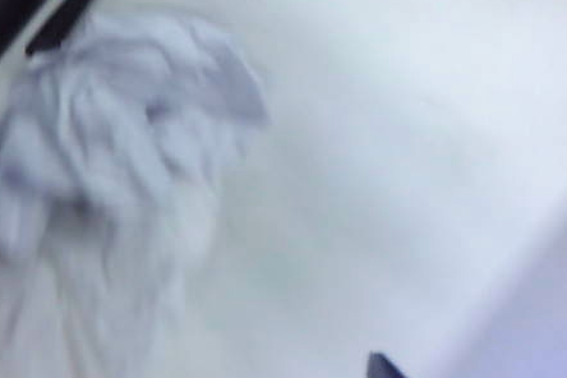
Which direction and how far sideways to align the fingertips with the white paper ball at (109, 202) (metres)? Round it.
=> left: 0.03 m
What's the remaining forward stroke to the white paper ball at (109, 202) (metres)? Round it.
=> 0.10 m
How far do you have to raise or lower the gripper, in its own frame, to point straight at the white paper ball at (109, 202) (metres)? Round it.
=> down: 0.04 m
